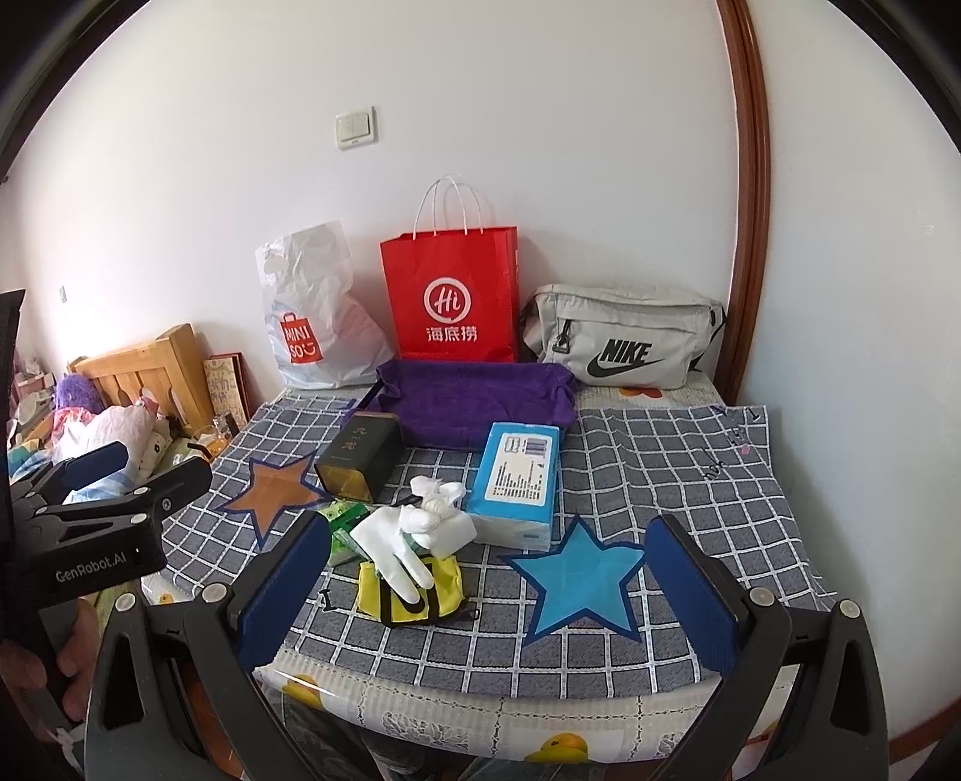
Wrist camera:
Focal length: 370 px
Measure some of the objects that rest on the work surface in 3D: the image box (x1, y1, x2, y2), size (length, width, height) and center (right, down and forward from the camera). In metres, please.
1. blue tissue box: [465, 422, 561, 552], [0.151, 0.090, 0.057], [0.044, 0.113, 0.427] m

